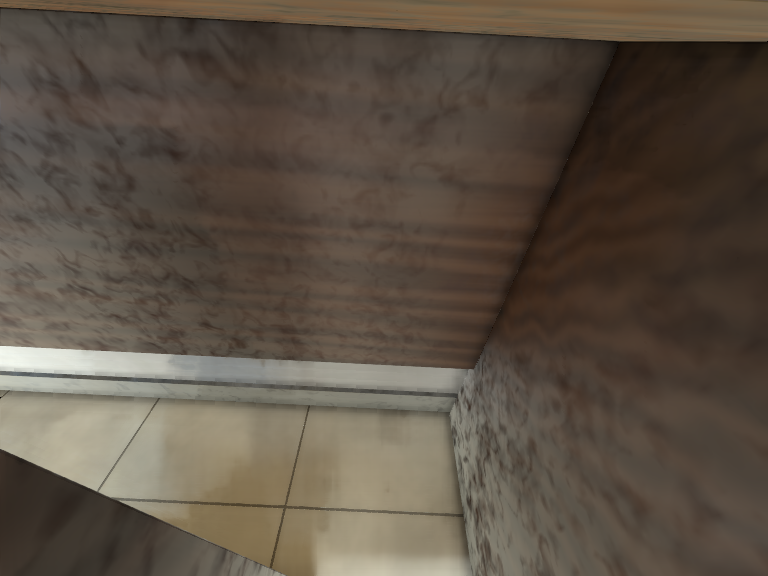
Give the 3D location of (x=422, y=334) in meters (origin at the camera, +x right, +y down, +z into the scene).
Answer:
(0.070, 0.085, 0.515)

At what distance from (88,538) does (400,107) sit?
13.61 inches

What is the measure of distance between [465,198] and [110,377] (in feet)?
3.09

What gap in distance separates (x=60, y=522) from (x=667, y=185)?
1.145 ft

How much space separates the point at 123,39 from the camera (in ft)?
0.84

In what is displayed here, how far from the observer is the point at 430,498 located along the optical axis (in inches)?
24.47

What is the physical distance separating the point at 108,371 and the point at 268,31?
864 mm

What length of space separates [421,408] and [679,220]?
2.254 feet

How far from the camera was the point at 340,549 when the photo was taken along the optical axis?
0.55 meters

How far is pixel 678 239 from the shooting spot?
0.19 metres

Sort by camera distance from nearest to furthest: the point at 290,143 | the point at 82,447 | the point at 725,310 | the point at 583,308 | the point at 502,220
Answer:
the point at 725,310 < the point at 583,308 < the point at 290,143 < the point at 502,220 < the point at 82,447

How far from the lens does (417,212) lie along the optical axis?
358 mm

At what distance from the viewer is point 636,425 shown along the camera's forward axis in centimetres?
21.3

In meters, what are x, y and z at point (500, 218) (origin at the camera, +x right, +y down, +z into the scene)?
(0.149, -0.089, 0.360)

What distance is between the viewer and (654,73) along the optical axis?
0.21 metres

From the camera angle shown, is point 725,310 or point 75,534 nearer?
point 75,534

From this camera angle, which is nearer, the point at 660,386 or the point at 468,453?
the point at 660,386

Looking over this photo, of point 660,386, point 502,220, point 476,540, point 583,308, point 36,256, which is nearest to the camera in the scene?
point 660,386

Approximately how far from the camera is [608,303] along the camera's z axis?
24.6 centimetres

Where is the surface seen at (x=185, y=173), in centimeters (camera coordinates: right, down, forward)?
(-23.5, -13.6, 33.5)

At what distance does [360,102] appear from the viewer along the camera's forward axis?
0.927 feet

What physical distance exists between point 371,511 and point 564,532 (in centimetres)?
44.1
